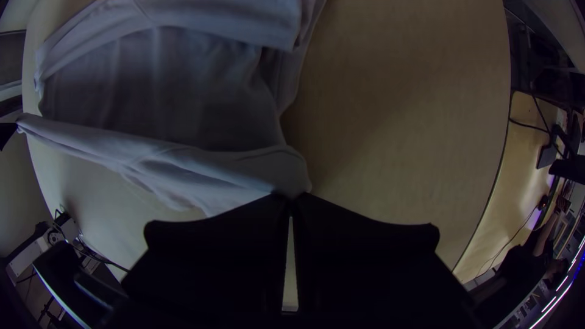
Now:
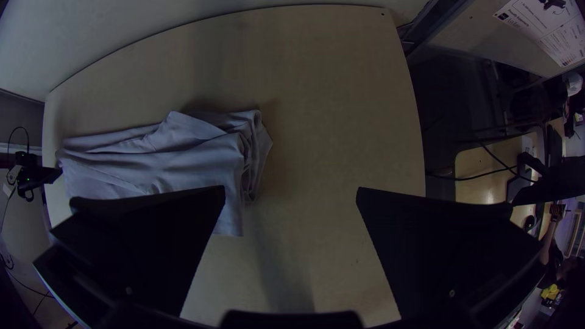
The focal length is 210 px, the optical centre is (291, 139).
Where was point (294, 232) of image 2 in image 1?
[361, 134]
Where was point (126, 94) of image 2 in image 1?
out of view
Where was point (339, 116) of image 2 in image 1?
out of view
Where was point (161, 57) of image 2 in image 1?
out of view
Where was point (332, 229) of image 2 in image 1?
[415, 138]
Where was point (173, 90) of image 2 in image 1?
out of view
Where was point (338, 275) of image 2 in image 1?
[404, 213]
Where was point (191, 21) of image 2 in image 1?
out of view
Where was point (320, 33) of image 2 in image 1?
out of view
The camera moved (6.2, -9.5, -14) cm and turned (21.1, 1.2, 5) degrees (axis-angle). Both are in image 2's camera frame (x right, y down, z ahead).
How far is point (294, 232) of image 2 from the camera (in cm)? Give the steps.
In image 1: (361, 134)
Lens distortion: too large to triangulate
Depth by eye ~ 32.8 cm
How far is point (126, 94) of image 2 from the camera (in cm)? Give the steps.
In image 1: out of view, so can't triangulate
Depth by eye ~ 34.7 cm
